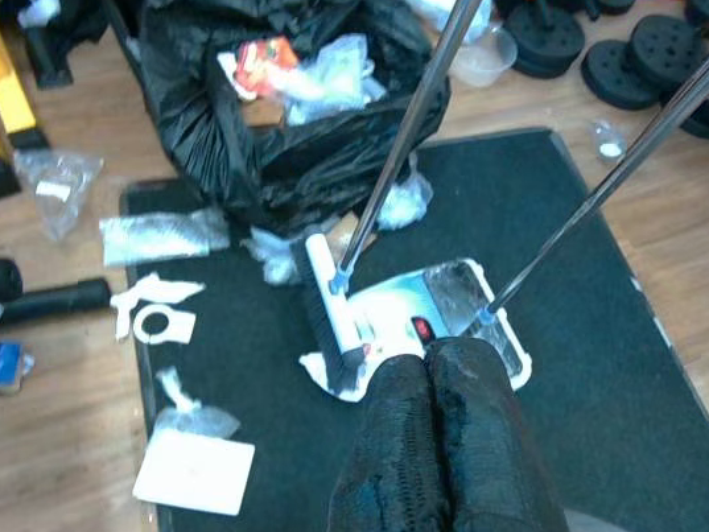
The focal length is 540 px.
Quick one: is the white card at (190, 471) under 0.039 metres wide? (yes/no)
no
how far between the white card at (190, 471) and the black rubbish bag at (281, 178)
0.456 metres
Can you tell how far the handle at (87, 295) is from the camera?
0.797 metres
